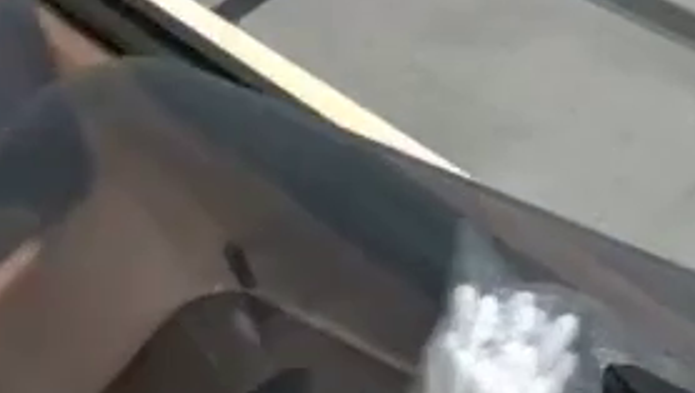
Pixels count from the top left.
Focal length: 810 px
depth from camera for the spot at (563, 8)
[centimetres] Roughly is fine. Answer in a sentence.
The spot at (563, 8) lies at roughly 159 cm from the camera.
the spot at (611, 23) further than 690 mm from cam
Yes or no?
Yes
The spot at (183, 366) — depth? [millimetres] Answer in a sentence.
From the viewpoint of this photo, the spot at (183, 366) is 232 mm away.
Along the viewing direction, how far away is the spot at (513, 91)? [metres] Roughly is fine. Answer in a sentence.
The estimated depth of the spot at (513, 91) from the camera is 1.45 m.
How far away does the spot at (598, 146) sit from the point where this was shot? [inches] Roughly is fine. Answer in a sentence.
The spot at (598, 146) is at a depth of 53 in.
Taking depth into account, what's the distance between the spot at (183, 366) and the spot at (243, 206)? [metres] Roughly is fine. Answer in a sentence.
As the crow flies, the spot at (183, 366) to the spot at (243, 206) is 0.05 m.
